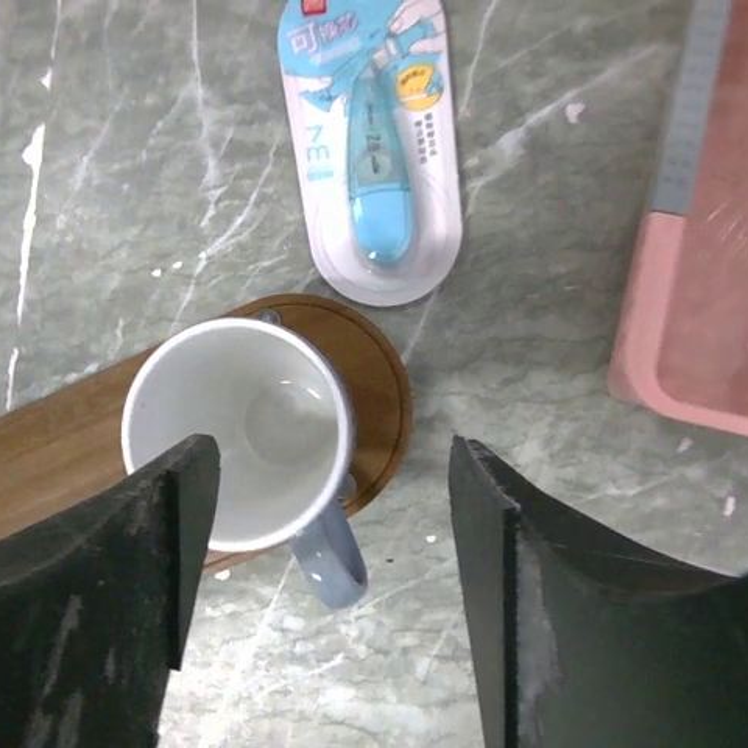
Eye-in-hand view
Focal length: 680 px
Question: Follow the gripper's pointing line: does it get within 5cm of the mug @ [237, 382]?
(A) No (B) Yes
Answer: (A) No

Question: Please estimate the fingertips' distance from the pink basket @ [742, 359].
(A) 32.8cm (B) 48.5cm (C) 71.5cm (D) 22.2cm
Answer: (D) 22.2cm

Question: remaining end effector advance to the mug @ [237, 382]?
(A) 7.5cm (B) 4.5cm
Answer: (A) 7.5cm

